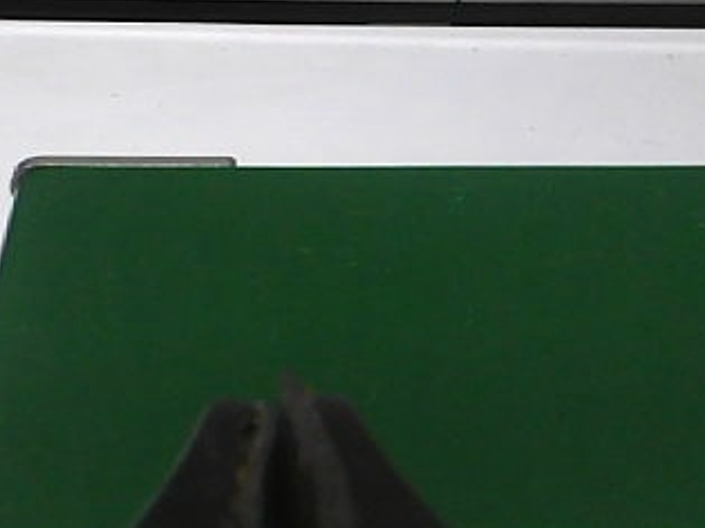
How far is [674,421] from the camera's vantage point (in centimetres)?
32.6

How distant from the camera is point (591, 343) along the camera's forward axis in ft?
1.131

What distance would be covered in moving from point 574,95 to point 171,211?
9.69 inches

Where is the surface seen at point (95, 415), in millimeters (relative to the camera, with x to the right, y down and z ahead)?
(-75, 44, 316)

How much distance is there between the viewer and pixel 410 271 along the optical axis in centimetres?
36.1

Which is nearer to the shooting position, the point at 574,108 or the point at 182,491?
the point at 182,491

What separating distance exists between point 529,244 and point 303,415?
0.274 m

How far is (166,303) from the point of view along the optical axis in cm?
34.6

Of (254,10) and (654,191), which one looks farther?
(254,10)

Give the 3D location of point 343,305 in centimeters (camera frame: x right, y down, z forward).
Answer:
(-0.3, 1.3, 34.9)

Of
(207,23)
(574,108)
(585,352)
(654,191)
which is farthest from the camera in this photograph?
(207,23)

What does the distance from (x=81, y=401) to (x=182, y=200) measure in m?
0.088

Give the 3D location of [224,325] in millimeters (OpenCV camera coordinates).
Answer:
(-40, 19, 341)

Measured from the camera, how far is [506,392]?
329 mm

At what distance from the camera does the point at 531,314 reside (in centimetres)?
35.1

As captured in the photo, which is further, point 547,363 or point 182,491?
point 547,363

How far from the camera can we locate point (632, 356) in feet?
1.120

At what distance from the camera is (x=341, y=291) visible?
0.353 m

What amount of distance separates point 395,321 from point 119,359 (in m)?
0.086

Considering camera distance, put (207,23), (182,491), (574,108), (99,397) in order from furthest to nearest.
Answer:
1. (207,23)
2. (574,108)
3. (99,397)
4. (182,491)

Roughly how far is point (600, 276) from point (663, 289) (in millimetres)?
20

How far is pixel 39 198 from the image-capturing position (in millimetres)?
375

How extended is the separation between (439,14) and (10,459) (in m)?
0.362
